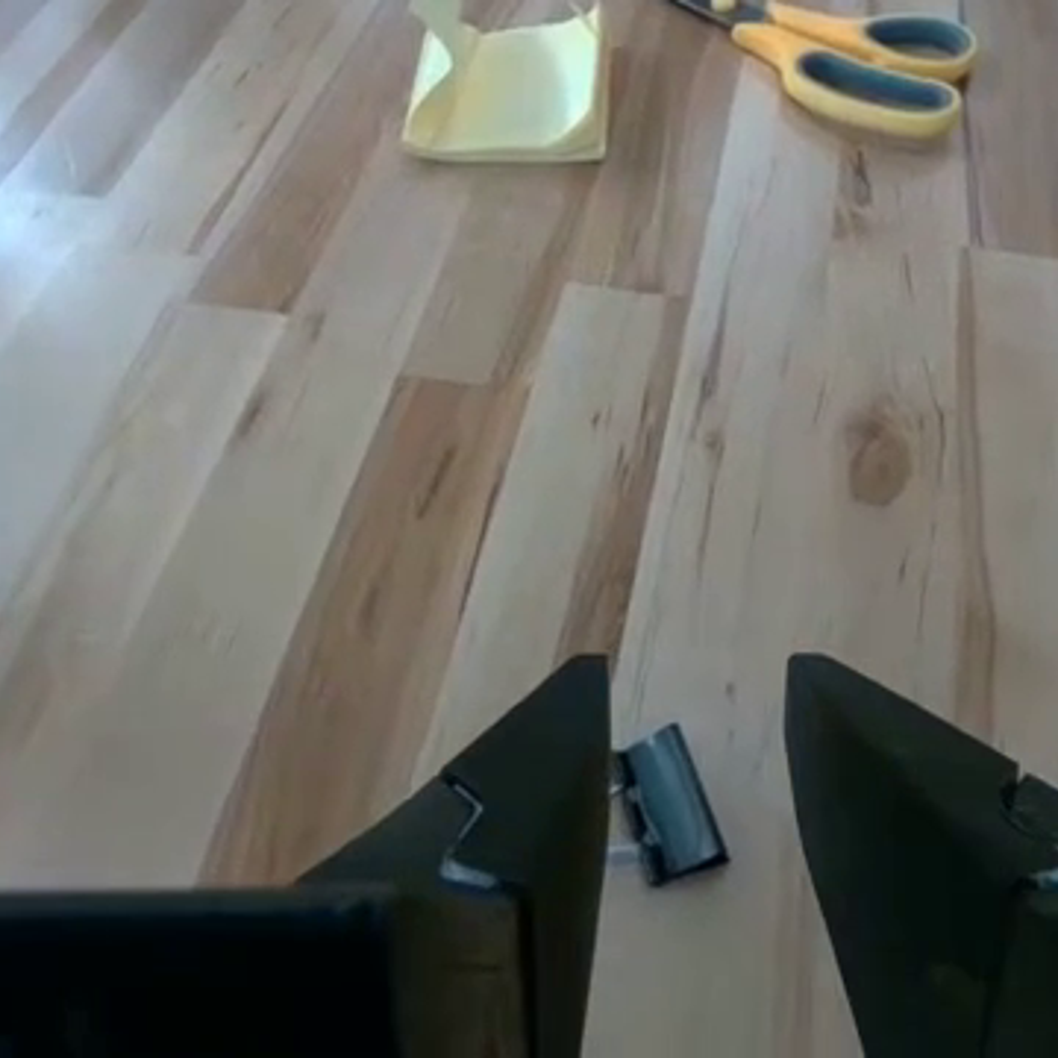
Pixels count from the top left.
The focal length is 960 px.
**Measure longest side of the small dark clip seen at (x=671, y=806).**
I'd guess 3.5 cm.

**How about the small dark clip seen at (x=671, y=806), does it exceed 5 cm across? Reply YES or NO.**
NO

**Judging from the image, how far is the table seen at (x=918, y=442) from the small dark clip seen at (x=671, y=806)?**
About 14.1 cm, straight-line.

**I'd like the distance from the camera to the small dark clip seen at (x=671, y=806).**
Depth: 23.3 cm.

